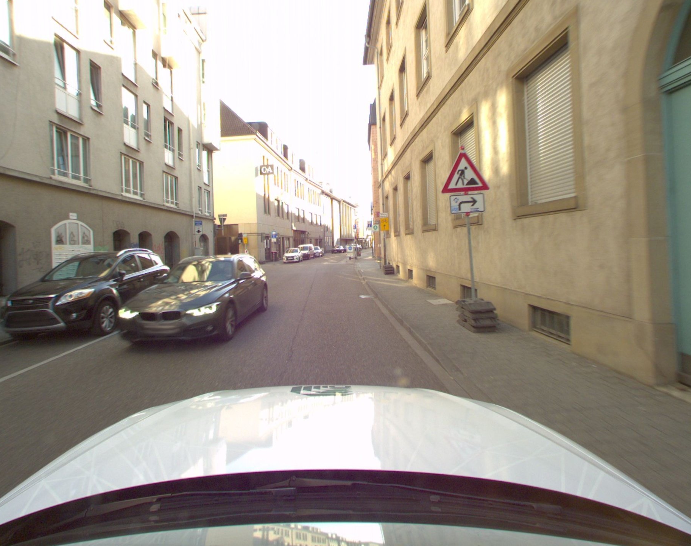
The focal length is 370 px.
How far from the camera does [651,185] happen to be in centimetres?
379

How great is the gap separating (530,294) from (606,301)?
4.92ft

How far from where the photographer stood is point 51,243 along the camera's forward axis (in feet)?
30.9

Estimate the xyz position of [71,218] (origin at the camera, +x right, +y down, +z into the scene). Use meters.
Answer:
(-8.15, -1.57, 10.21)

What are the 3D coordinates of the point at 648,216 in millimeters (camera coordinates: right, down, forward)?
(2902, -555, 3799)

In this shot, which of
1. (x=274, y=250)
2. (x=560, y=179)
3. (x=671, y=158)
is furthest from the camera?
(x=274, y=250)

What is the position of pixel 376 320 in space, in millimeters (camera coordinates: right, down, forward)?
(596, 970, 7897)

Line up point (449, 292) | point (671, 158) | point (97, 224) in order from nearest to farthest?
point (671, 158), point (449, 292), point (97, 224)

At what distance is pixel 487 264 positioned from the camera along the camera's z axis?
7.26 metres

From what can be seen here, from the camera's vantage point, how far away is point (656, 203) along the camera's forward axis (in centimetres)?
379

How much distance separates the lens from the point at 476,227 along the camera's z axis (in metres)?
7.74

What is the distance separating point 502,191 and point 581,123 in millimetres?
2042

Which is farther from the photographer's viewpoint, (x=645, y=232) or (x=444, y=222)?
(x=444, y=222)

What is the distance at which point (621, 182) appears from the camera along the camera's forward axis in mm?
3977

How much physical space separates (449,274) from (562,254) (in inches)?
179

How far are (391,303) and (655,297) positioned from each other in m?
5.97

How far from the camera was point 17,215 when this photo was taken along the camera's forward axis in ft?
27.3

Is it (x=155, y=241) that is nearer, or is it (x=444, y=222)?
(x=444, y=222)

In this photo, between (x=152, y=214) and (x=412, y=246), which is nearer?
(x=412, y=246)

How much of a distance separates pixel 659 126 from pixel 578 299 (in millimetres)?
2027

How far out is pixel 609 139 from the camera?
13.4 feet

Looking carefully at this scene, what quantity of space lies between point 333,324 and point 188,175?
15633 millimetres

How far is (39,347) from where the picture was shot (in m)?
6.20
